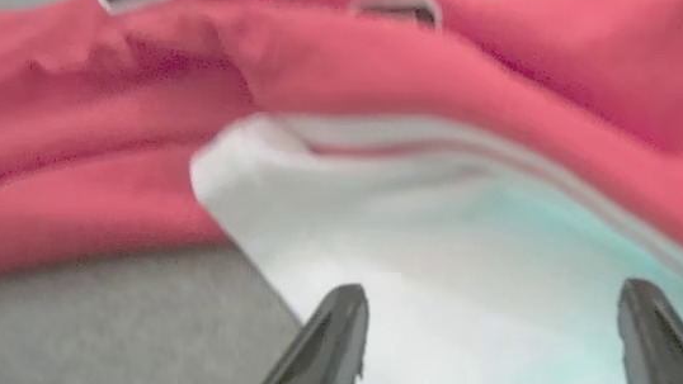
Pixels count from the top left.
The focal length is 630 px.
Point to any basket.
I can't find the basket in this picture.
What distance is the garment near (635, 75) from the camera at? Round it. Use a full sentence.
The depth of the garment near (635, 75) is 13 cm.
